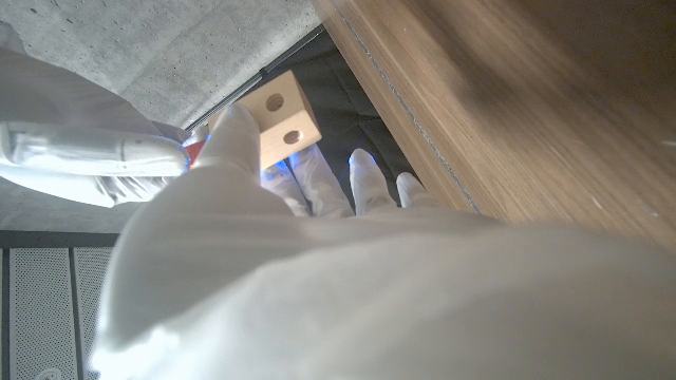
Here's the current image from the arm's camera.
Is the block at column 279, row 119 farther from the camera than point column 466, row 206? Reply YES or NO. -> NO
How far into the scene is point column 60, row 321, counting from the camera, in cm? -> The depth is 104.0 cm.
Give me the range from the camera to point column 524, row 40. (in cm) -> Roughly 11.7 cm from the viewpoint.
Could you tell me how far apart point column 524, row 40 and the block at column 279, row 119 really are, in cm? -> My estimate is 13.0 cm.
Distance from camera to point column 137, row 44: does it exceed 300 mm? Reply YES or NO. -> YES
